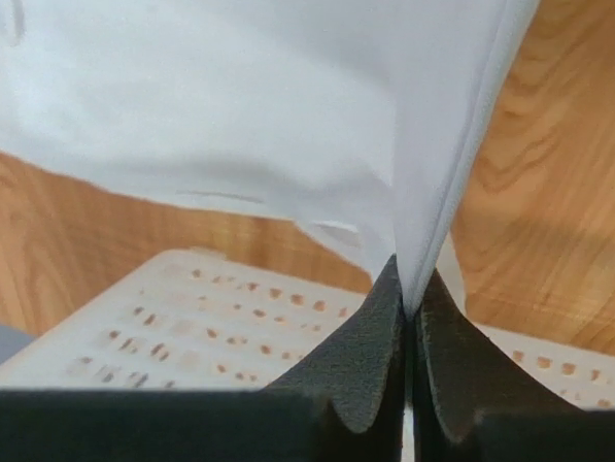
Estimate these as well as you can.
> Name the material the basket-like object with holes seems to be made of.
Pale plastic
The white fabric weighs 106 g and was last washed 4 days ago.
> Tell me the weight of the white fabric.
106 g
> In the actual world, the point at <522, 342> is how far from the cloth at <211, 0>?
Somewhere around 16.2 cm.
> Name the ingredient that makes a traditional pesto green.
Basil
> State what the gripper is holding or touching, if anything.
The gripper is pinching a piece of white fabric.
> Say the depth of the cloth at <211, 0>.
Close to 20.2 cm.
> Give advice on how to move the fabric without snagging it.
Lift it well clear of nearby edges before moving it sideways, and keep a gentle but firm grip.
> Depth reading at the point at <599, 173>?
About 19.2 cm from the camera.
